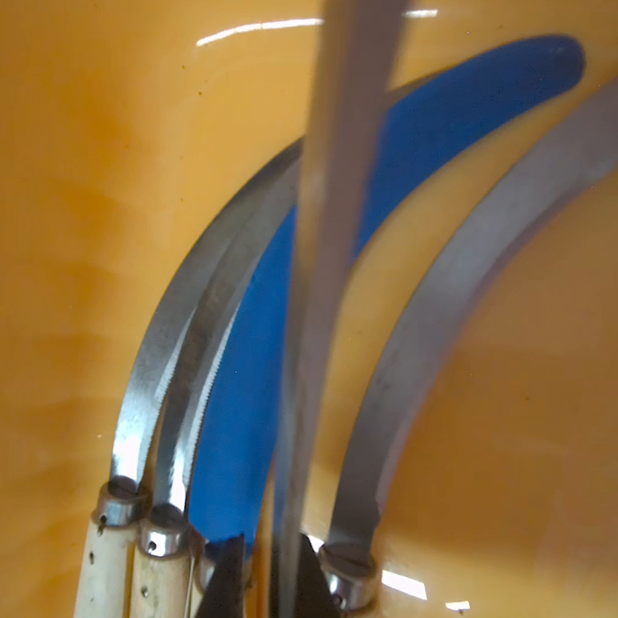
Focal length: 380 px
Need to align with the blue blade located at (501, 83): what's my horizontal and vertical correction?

Right by 57 mm, then up by 98 mm

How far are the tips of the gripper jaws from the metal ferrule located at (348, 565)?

About 26 mm

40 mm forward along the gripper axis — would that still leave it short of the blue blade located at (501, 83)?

Yes

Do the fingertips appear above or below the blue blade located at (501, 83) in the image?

Below

